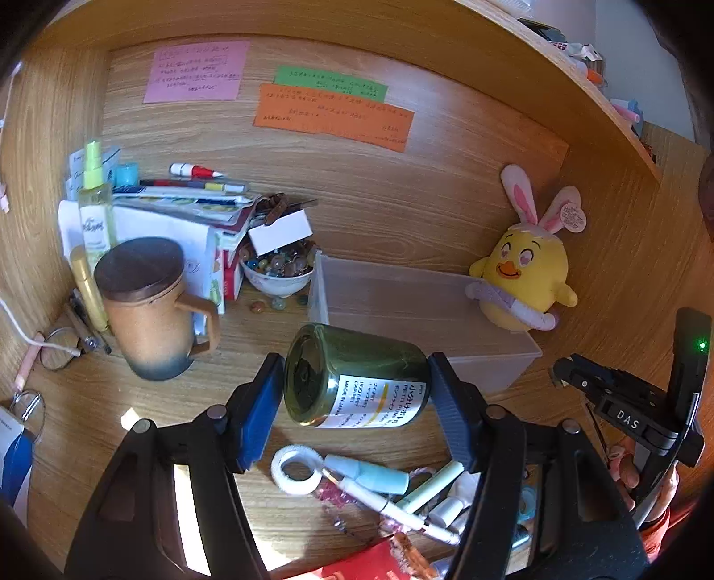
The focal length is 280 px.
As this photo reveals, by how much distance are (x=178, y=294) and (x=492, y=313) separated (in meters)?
0.395

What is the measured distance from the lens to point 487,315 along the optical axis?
0.381 metres

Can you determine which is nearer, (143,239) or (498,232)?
(143,239)

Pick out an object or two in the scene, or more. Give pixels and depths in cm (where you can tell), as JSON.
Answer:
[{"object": "green glass jar", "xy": [355, 382]}, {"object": "worktop", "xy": [402, 201], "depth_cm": 39.7}]

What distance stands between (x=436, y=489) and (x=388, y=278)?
0.839 ft

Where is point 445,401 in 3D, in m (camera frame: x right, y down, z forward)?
(0.031, 0.040, 0.087)

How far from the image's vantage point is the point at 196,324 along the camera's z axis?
267mm

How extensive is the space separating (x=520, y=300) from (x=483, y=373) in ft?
0.534

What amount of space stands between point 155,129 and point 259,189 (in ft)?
0.634

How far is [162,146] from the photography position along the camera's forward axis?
27.5cm

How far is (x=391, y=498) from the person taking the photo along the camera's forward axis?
0.570ft

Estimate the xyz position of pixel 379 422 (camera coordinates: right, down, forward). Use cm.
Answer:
(0.9, 5.3, 9.9)

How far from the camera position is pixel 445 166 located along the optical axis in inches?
14.65

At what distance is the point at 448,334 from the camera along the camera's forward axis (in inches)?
14.94

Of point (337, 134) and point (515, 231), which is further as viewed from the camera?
point (515, 231)

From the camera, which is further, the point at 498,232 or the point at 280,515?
the point at 498,232

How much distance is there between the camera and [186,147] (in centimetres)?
28.8

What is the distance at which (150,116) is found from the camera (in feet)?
0.796
